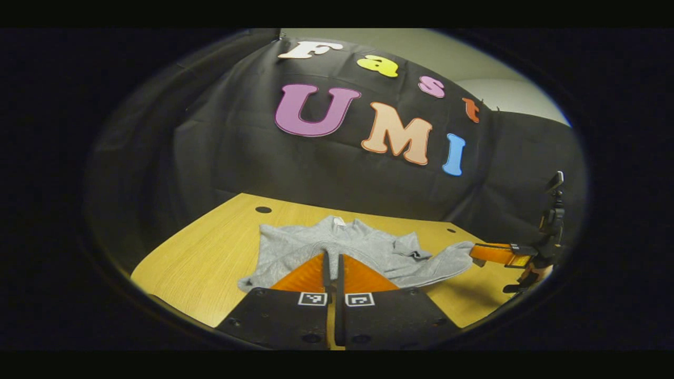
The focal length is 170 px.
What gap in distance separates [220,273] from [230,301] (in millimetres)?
68

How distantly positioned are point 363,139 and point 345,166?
0.454ft

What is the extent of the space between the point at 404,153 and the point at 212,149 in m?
0.78

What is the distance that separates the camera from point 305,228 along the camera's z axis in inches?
17.22

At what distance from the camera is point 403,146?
2.140ft

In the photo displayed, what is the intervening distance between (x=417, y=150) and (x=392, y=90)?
0.32 m

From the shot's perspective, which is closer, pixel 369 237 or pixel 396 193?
pixel 369 237

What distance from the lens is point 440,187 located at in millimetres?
754

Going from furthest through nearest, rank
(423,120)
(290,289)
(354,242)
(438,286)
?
(423,120), (354,242), (438,286), (290,289)

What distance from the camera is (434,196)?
2.495 feet

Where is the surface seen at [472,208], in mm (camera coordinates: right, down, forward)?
(831, 111, 784)

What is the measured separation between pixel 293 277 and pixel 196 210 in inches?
28.44

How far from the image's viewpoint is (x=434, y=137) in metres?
0.67

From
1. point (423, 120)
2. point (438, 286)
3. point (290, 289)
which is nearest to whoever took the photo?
point (290, 289)

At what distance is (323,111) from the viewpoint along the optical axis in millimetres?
549

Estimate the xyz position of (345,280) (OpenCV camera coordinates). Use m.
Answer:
(0.005, 0.064, 0.094)

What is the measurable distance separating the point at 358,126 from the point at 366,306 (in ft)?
2.09

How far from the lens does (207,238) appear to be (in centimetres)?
27.3

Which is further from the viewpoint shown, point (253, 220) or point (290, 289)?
point (253, 220)

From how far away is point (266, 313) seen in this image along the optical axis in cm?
5.1

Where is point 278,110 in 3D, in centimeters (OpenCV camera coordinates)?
(-20.9, -33.4, 51.2)

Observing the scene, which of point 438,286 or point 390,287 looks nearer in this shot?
point 390,287

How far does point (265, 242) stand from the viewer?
32.4 cm
